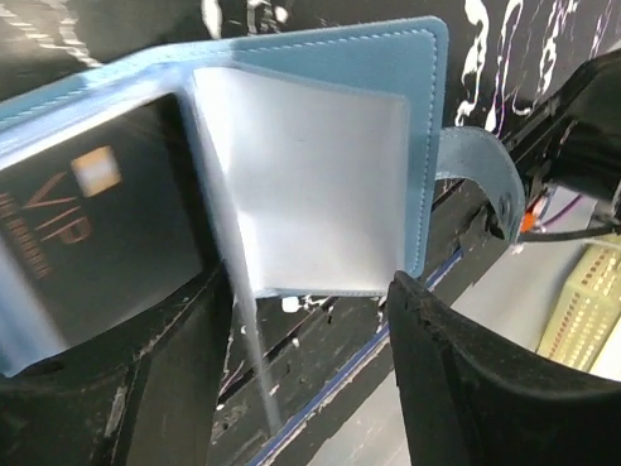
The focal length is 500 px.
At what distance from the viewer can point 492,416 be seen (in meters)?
0.063

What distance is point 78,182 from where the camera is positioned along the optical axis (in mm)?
119

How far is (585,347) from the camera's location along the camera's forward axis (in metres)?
0.751

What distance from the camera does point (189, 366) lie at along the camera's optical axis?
0.103 metres

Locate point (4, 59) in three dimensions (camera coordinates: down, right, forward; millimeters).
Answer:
(-38, -68, 108)

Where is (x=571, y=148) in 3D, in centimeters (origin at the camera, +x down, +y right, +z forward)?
(-6.8, 21.0, 39.1)

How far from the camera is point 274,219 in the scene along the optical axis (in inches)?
6.50

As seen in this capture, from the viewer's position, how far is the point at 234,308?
0.204 meters

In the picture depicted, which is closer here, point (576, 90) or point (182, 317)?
point (182, 317)

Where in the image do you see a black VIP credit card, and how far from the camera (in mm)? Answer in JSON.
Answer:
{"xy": [85, 230], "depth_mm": 126}

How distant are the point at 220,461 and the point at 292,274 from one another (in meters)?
0.130

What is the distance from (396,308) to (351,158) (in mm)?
48

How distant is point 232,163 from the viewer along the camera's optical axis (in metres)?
0.151

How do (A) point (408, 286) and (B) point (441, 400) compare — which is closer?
(B) point (441, 400)

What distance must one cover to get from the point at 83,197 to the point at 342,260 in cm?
8.7

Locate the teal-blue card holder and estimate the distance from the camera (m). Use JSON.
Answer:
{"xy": [336, 48], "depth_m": 0.132}

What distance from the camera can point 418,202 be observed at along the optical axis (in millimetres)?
170

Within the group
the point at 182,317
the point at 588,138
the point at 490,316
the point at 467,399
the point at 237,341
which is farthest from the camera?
the point at 490,316

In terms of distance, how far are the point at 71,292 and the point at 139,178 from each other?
0.114ft
